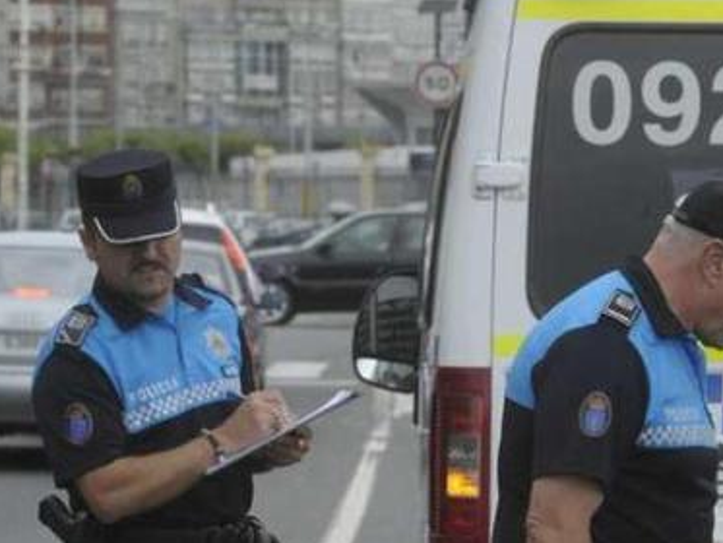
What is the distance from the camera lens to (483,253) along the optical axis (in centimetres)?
1659

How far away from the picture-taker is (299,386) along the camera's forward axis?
2587 inches

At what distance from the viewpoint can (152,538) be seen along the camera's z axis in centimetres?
1310

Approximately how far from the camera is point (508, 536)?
1241 cm

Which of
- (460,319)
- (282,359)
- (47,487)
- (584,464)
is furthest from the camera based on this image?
(282,359)

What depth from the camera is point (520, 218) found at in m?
16.6

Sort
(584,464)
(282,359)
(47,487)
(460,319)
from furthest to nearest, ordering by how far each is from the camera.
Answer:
(282,359) > (47,487) > (460,319) > (584,464)

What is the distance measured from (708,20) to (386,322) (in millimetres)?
3541

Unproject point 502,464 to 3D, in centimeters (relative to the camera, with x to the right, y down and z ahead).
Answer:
(23, 32, 1247)

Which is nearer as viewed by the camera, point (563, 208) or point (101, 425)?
point (101, 425)

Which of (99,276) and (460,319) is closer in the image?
(99,276)

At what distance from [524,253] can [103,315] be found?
352cm

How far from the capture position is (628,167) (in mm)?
16775

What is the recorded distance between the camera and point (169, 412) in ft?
43.1

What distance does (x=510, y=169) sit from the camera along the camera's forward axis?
1658cm

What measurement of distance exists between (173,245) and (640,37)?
4.02 meters

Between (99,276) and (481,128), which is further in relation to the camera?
(481,128)

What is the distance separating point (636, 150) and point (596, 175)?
0.44ft

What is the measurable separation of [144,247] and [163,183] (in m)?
0.12

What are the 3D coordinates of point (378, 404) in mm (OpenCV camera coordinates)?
(143, 1087, 62284)

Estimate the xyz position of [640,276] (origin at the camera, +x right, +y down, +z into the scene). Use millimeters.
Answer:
(451, 8, 12275)

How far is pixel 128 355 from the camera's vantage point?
13111mm

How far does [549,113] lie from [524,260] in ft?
1.18
